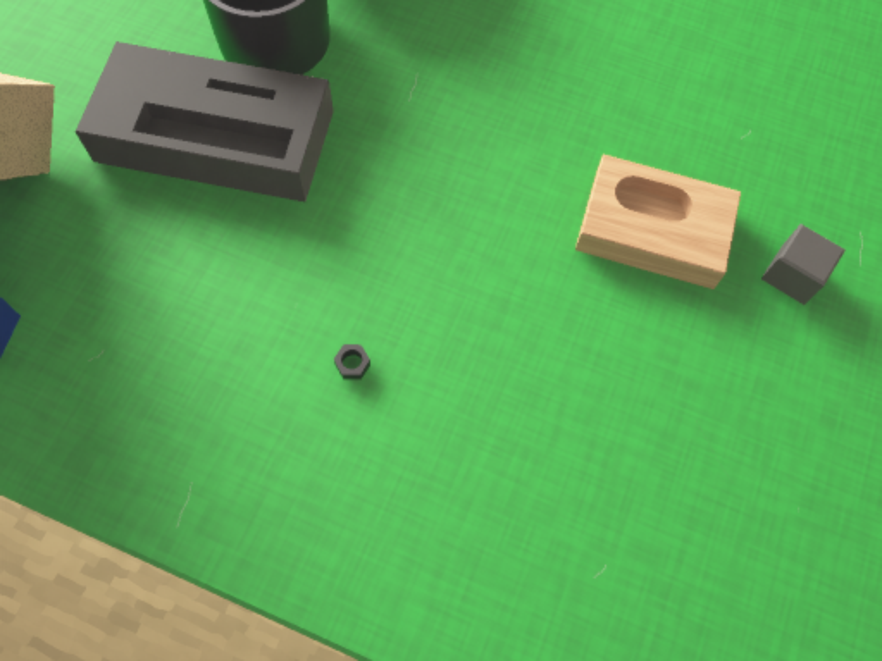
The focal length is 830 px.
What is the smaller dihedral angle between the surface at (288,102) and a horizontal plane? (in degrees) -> 0 deg
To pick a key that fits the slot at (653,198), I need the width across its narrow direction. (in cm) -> 1.8 centimetres
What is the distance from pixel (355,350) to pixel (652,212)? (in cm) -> 14.6 centimetres
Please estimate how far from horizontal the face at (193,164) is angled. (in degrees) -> 90 deg
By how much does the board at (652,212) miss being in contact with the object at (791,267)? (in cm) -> 1.9 centimetres
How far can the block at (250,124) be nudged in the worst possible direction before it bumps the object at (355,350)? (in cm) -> 7.4 centimetres
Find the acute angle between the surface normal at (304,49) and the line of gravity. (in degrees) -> 88 deg
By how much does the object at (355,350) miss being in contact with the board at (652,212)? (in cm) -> 10.4 centimetres
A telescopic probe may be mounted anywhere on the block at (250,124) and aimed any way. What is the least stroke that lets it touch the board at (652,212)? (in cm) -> 12.2 centimetres
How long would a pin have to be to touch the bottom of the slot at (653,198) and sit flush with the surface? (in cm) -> 1.0 centimetres
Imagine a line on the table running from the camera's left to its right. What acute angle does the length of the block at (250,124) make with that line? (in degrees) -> 11 deg
